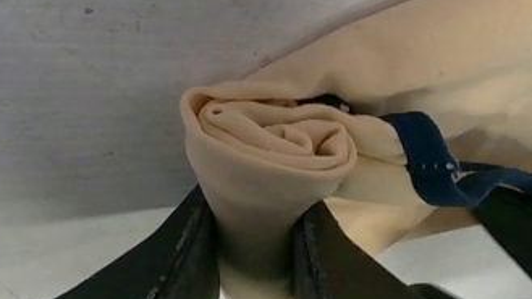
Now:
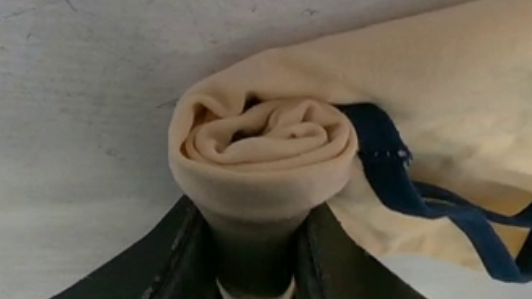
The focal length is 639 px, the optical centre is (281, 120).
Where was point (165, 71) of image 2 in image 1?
out of view
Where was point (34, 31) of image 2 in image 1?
out of view
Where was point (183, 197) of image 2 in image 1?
on the gripper
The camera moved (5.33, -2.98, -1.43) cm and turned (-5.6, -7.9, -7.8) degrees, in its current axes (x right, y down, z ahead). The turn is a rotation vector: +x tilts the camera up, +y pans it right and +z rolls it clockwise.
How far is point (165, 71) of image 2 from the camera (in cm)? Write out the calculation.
In image 1: out of view, so can't triangulate
Depth ≈ 12.1 cm
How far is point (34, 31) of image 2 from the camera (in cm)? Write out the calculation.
In image 1: out of view, so can't triangulate
Depth ≈ 10.6 cm
